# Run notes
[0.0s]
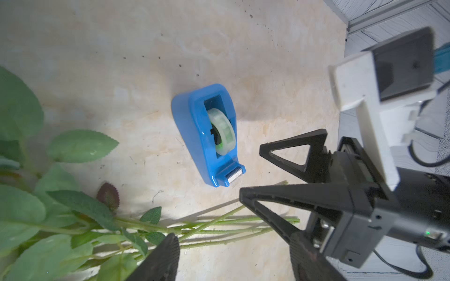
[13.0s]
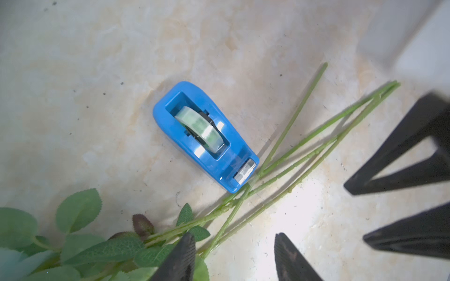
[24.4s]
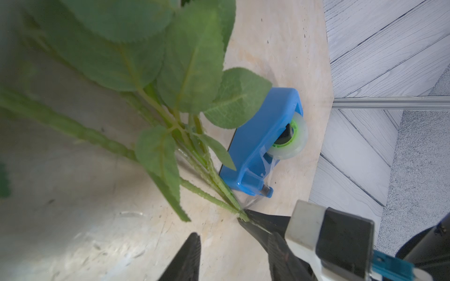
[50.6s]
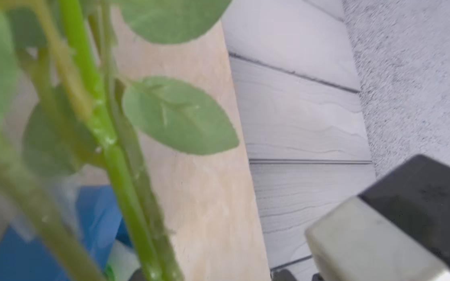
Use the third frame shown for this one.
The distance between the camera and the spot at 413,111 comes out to 51.0 cm.
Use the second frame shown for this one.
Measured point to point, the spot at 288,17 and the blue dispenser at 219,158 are 22.2 cm apart.
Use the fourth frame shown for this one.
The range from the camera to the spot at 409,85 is 48.6 cm.
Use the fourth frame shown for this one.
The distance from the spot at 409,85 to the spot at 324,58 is 14.4 cm.
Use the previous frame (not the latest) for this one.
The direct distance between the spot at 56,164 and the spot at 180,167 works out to 6.6 cm.
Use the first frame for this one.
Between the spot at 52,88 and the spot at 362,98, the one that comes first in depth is the spot at 362,98.
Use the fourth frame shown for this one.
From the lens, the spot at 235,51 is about 50.8 cm away.
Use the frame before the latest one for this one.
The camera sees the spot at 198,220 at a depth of 15.0 cm.
